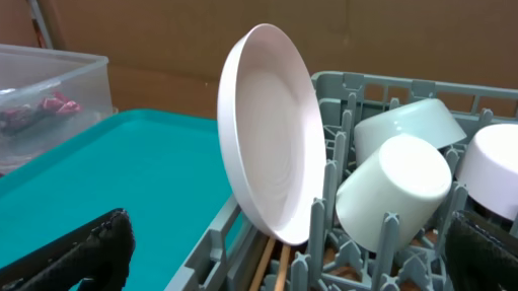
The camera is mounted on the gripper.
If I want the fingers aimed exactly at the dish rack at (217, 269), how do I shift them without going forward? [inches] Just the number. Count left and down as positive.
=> [1.7, 4.2]
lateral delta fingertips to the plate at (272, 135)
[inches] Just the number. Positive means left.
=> 0.6
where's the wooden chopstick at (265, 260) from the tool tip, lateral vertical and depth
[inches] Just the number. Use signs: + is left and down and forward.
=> [0.8, 6.0, 4.7]
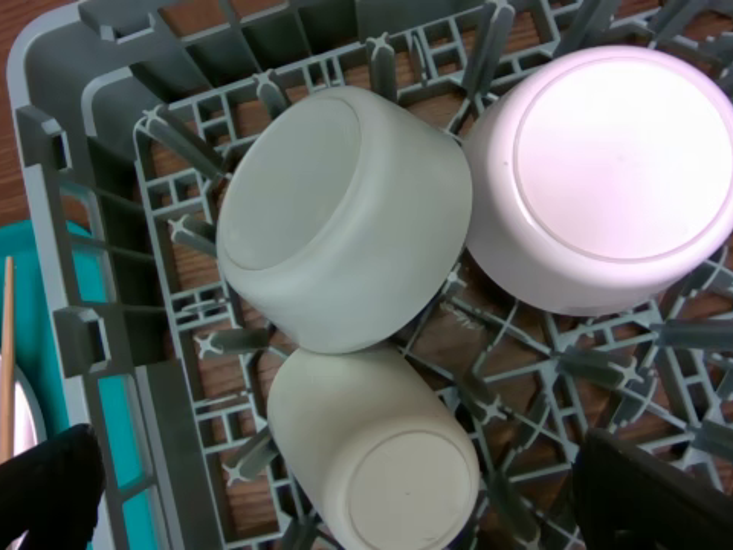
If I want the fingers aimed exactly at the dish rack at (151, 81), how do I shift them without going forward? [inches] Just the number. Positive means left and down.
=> [4.2, -2.1]
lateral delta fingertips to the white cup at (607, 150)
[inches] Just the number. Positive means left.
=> -4.0
